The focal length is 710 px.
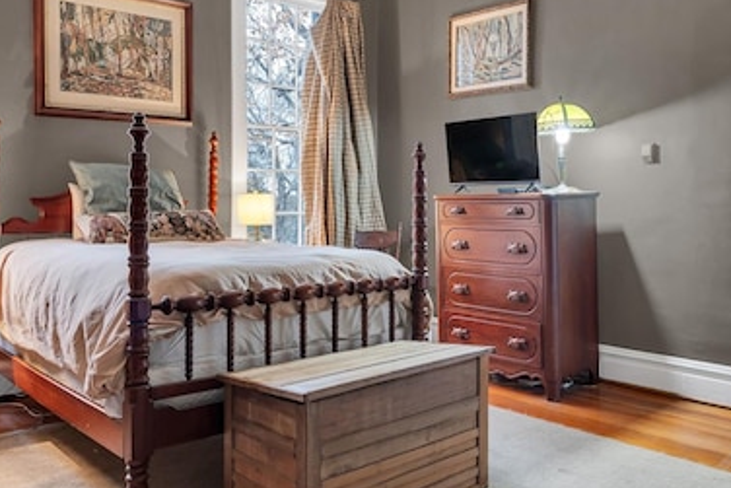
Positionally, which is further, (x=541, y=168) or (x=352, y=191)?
(x=352, y=191)

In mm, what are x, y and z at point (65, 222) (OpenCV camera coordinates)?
(-1726, -127, 4124)

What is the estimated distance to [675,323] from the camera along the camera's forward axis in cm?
393

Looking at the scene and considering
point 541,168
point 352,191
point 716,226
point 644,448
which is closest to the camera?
point 644,448

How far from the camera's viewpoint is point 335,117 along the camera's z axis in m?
5.36

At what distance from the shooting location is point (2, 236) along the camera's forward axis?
398cm

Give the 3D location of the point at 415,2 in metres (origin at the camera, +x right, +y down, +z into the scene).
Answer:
(0.39, -1.88, 5.42)

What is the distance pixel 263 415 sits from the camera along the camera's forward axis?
7.41 feet

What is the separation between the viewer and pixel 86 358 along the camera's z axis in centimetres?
251

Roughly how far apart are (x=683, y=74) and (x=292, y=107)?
281 cm

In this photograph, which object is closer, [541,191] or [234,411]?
[234,411]

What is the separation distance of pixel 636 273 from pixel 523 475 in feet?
5.84

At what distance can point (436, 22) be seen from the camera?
525cm

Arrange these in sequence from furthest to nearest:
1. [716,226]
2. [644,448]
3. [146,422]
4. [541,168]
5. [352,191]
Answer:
[352,191] → [541,168] → [716,226] → [644,448] → [146,422]

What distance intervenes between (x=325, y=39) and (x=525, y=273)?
253 centimetres

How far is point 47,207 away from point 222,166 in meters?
1.21

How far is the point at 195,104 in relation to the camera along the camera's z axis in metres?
4.74

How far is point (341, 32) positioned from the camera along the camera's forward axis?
5421 millimetres

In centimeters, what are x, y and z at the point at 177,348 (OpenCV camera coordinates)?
(-64, 36, 246)

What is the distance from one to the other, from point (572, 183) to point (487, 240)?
28.5 inches

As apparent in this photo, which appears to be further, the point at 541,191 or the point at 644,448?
the point at 541,191

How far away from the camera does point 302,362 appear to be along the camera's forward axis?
2.55m

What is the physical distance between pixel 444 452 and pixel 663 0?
2.90 meters
